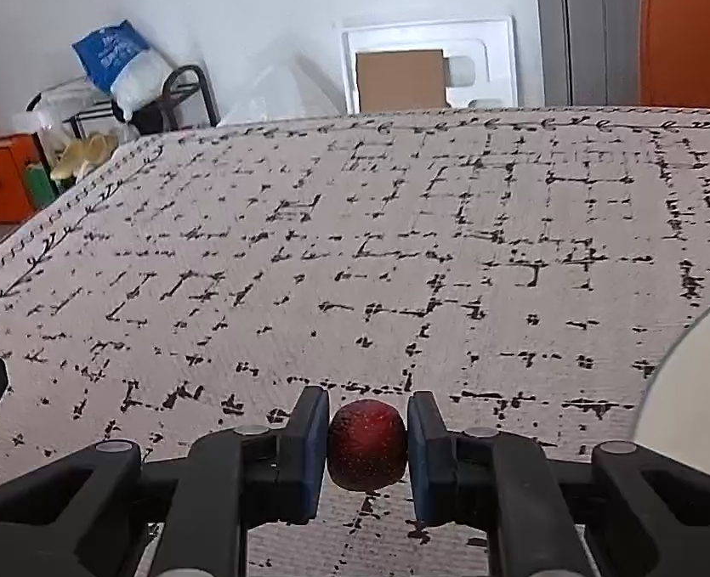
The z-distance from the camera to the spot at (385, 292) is 278 millimeters.
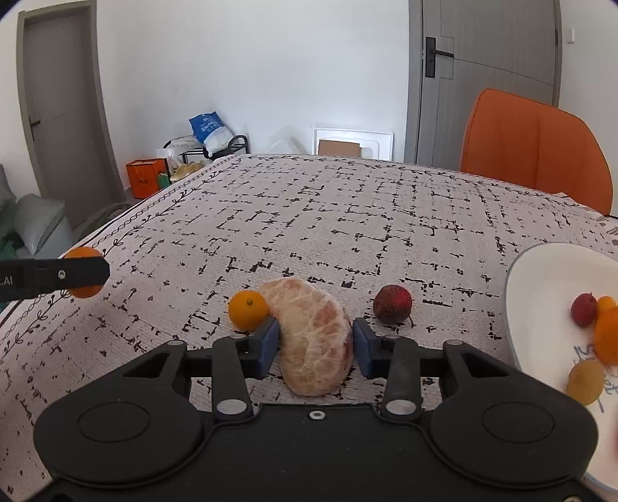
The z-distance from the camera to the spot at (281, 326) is 162 millimeters.
